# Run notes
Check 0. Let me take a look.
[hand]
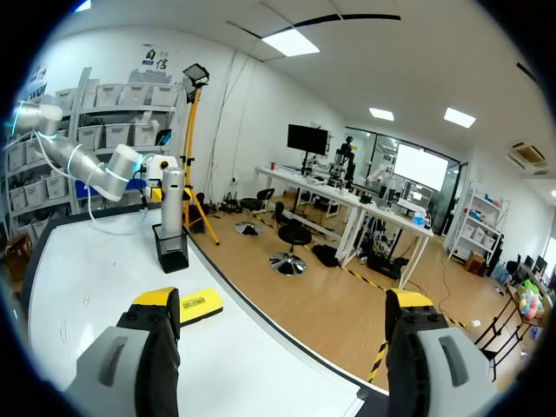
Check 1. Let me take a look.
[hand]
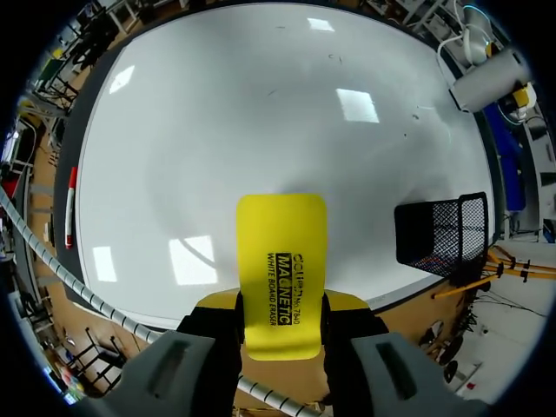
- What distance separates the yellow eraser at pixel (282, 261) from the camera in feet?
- ~0.3 feet
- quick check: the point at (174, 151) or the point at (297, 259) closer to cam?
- the point at (297, 259)
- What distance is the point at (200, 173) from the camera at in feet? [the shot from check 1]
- ~0.6 feet
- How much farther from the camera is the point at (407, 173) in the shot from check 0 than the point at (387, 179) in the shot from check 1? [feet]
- 4.7 feet
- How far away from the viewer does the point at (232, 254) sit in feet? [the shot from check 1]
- ~0.6 feet
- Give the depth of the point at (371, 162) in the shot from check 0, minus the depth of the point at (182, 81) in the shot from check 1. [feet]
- 16.0 feet
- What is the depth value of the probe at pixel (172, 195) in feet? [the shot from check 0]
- ~1.1 feet
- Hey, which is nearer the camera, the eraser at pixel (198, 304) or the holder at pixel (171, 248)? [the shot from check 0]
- the eraser
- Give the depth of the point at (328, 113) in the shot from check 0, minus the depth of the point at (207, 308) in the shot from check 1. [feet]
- 14.1 feet
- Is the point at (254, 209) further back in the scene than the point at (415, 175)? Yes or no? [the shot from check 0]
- yes
